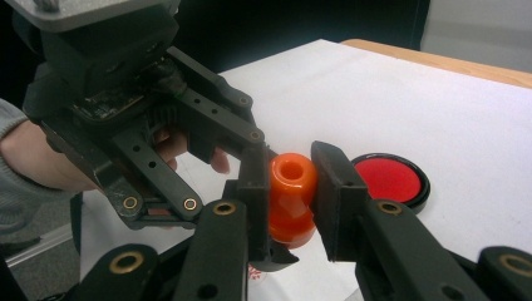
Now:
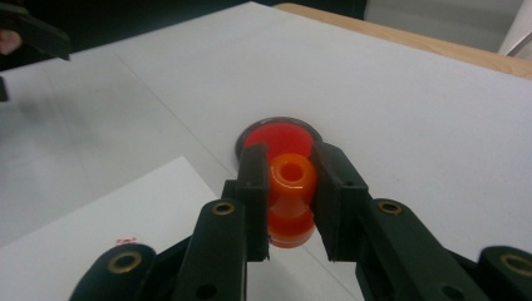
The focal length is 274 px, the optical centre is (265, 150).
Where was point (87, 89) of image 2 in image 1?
hidden
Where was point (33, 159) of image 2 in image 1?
hidden
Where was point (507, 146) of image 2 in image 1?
out of view
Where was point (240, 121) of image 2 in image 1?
hidden
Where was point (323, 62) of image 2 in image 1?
[407, 98]
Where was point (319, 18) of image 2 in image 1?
[390, 53]
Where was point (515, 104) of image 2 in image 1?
out of view
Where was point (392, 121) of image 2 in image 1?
[497, 160]
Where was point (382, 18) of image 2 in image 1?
[438, 46]
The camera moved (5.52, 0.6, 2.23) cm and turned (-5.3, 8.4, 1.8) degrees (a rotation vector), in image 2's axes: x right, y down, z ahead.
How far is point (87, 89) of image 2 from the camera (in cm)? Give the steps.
In image 1: hidden, so can't triangulate
Depth by eye: about 33.5 cm
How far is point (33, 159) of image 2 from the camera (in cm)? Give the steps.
In image 1: hidden, so can't triangulate
Depth by eye: about 24.5 cm
